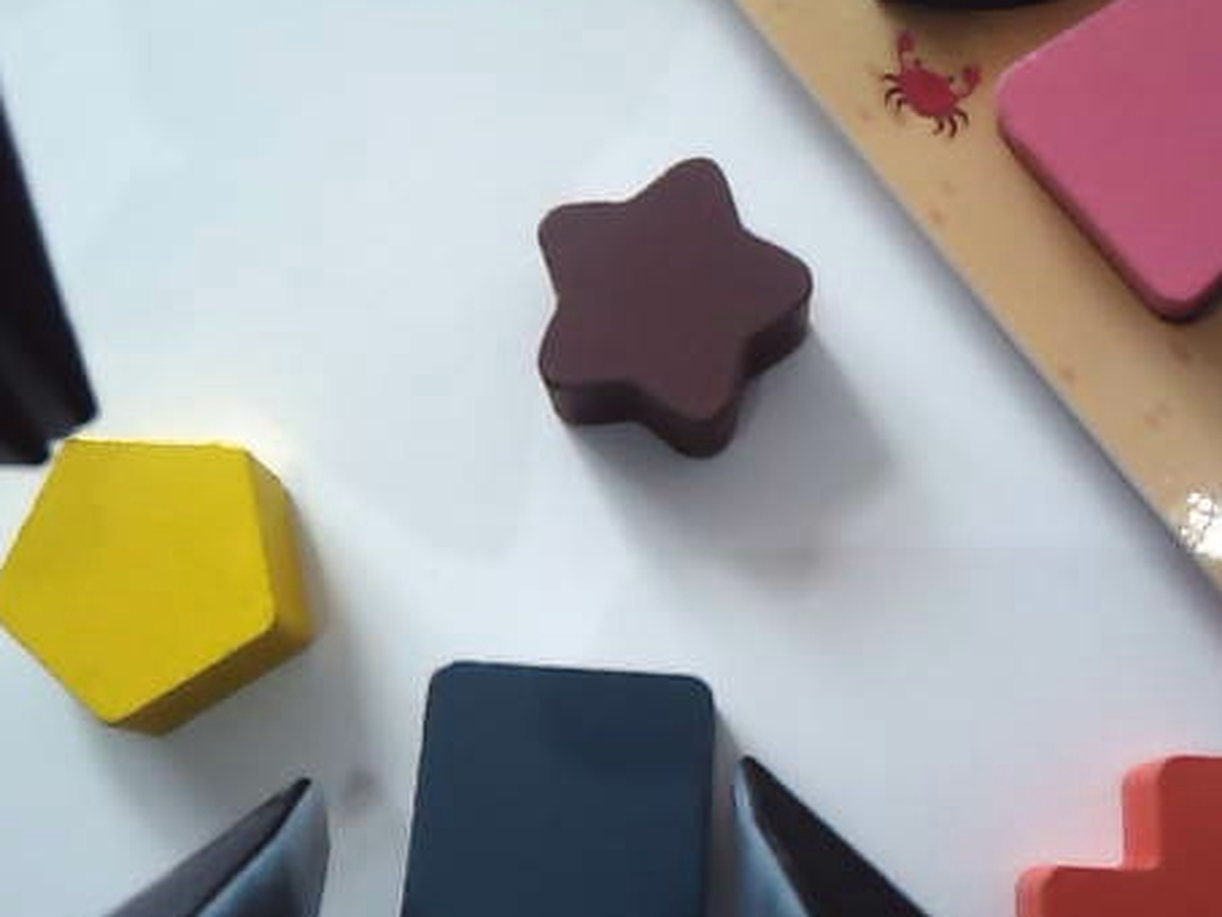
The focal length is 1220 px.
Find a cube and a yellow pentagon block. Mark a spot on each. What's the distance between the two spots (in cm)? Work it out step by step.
Cube: at (559, 813), depth ~ 13.4 cm
Yellow pentagon block: at (155, 583), depth ~ 14.5 cm
Gap across the image ~ 5.4 cm
Depth gap = 14.5 - 13.4 = 1.1 cm
Distance = sqrt(gap across the image**2 + depth gap**2) = sqrt(5.4**2 + 1.1**2) = 5.5 cm
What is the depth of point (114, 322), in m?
0.17
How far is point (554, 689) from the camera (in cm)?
13.7
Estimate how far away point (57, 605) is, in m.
0.14
